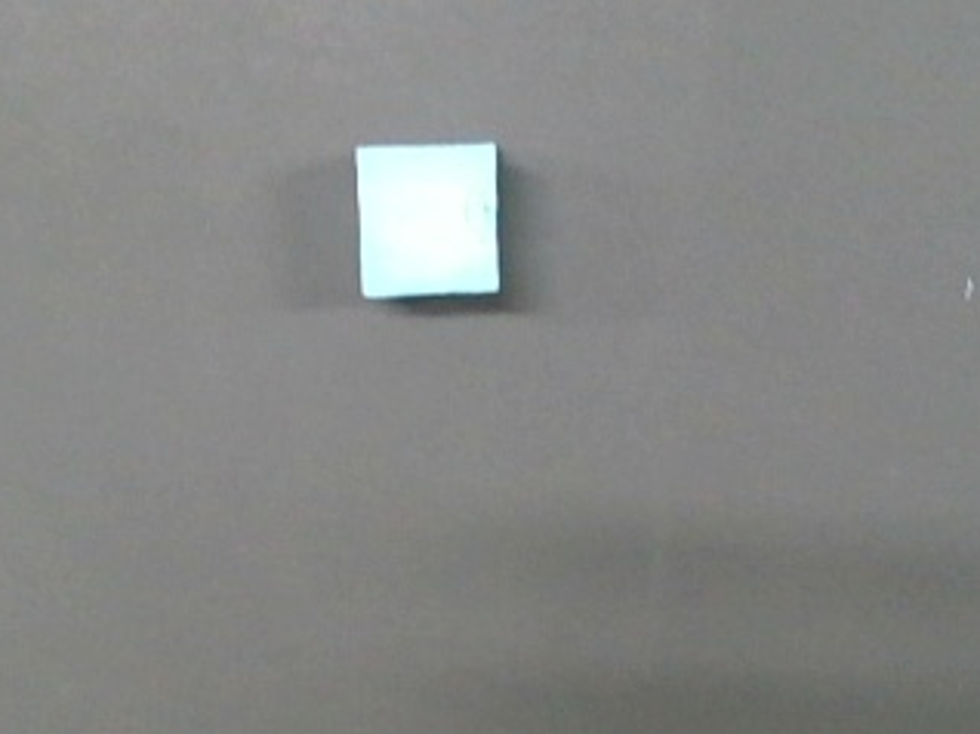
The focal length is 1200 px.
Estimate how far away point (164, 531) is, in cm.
60.0
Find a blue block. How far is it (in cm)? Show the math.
Position in the image: (432, 223)
Edge pixels: (426, 142), (433, 300)
Apparent size = √((433 − 426)² + (300 − 142)²) = 158 px
Real size ≈ 6.5 cm
Distance = focal length × real size ÷ apparent size = 1200 × 6.5 ÷ 158 = 49.4 cm
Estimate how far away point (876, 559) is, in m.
0.597
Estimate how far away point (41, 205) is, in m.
0.559
